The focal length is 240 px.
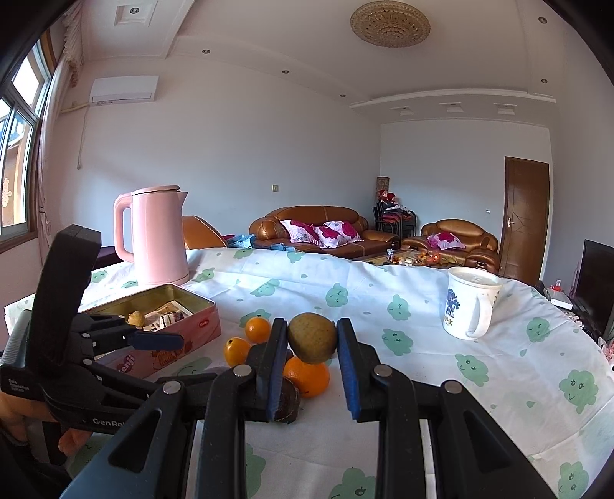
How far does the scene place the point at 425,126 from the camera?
3539 mm

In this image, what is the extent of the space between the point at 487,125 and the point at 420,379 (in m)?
4.612

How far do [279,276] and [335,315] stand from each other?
17.2cm

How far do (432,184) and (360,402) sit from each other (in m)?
4.516

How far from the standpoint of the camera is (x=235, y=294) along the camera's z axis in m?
0.452

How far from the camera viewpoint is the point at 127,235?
187.8 cm

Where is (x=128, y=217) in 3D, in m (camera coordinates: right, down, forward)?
(-1.847, -0.483, 1.849)

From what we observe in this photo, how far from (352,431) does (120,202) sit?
0.611 meters

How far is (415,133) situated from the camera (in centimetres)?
371.5

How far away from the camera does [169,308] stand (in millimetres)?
359

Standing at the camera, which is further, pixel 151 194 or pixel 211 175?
pixel 211 175

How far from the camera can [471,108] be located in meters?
2.514

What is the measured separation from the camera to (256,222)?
2818mm

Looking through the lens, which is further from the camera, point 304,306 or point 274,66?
point 274,66

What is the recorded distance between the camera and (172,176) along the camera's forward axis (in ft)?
6.968

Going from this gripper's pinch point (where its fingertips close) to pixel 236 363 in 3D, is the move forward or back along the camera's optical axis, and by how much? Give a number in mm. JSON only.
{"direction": "forward", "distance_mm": 100}

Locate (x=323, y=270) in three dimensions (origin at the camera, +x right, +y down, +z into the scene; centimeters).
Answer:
(2.9, 1.3, 49.1)

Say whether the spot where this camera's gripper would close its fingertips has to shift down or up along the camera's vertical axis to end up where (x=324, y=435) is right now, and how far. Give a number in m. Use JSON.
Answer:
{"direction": "down", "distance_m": 0.108}

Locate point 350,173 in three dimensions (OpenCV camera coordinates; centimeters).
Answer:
(72.0, -160.8, 390.9)

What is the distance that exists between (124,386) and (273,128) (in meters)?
3.321

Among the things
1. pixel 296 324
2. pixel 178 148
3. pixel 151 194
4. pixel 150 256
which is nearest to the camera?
pixel 296 324

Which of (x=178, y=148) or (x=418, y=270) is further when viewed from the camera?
(x=178, y=148)

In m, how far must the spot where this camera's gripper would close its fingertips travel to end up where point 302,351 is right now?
0.024

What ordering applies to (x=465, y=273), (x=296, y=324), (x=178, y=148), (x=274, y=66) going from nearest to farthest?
1. (x=296, y=324)
2. (x=465, y=273)
3. (x=178, y=148)
4. (x=274, y=66)

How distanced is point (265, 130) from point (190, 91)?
3.793 ft

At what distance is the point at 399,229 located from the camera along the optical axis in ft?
12.478

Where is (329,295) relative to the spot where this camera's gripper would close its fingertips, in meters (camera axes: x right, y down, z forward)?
(0.036, 0.024, 0.324)
